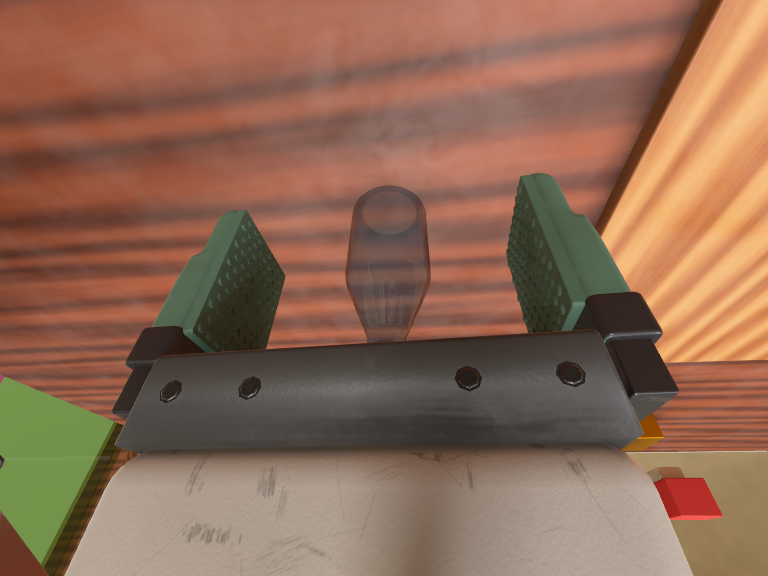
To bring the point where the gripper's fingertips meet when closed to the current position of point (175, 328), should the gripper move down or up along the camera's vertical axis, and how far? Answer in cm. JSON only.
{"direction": "down", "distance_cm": 3.2}

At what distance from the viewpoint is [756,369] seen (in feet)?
1.730

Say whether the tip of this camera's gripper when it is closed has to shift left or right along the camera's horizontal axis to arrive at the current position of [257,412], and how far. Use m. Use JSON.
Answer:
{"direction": "left", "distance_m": 0.024}

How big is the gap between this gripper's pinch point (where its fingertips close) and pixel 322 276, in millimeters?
257

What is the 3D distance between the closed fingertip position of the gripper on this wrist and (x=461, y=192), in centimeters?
18.1

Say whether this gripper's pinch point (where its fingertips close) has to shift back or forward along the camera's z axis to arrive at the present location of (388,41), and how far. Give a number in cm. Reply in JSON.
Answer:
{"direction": "forward", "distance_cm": 7.4}

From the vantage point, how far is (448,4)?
0.190m

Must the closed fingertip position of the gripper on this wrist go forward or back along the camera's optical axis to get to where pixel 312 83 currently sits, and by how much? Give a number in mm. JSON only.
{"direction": "forward", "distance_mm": 94}

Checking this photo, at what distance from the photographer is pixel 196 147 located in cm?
26.0

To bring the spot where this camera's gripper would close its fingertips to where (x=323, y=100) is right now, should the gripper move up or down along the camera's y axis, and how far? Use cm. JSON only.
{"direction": "up", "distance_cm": 10.8}

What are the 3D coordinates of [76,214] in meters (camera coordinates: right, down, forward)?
(-0.289, -0.069, 0.315)

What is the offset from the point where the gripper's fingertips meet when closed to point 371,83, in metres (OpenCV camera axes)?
(-0.008, -0.115, 0.093)

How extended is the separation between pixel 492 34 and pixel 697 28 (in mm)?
113

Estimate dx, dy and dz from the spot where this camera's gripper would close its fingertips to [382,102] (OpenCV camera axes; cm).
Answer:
(-0.1, -10.7, 10.2)

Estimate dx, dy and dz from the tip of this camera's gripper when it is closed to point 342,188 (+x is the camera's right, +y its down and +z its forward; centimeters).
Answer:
(-3.5, -6.4, 15.7)

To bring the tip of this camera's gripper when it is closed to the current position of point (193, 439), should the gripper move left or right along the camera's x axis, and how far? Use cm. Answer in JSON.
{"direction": "left", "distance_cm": 3.6}

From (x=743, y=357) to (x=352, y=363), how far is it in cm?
64.9

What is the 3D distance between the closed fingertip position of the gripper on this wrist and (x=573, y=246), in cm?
6.6

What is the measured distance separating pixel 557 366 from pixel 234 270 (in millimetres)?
97

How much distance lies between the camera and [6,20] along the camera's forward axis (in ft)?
0.658
